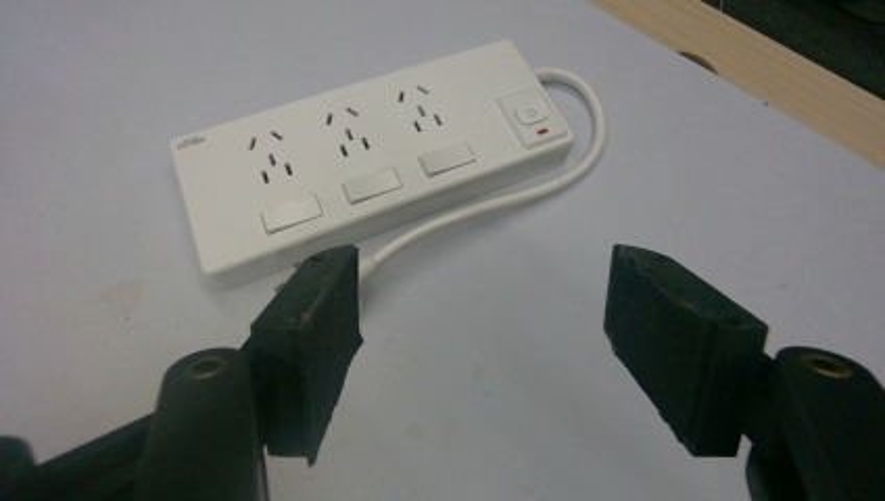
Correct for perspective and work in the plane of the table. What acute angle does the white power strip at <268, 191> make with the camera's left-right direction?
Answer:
24 deg
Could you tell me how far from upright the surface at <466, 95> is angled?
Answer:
89 deg
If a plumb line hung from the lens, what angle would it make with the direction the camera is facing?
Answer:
22 deg
